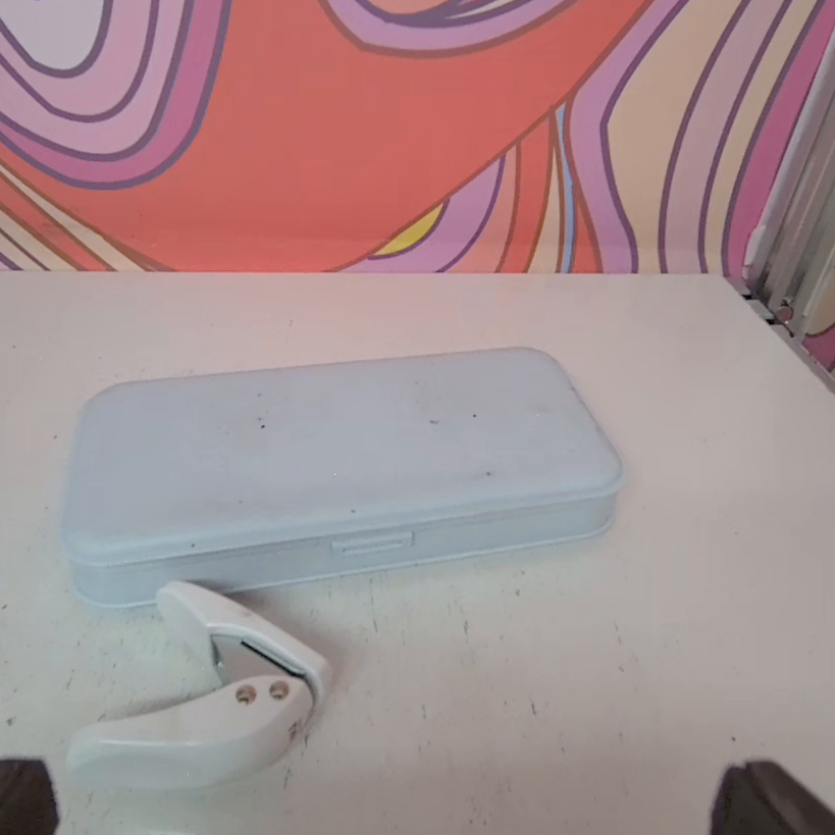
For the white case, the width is 9 centimeters.
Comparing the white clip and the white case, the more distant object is the white case.
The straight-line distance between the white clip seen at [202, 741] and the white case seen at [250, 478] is 8 centimeters.
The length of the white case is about 20 centimeters.
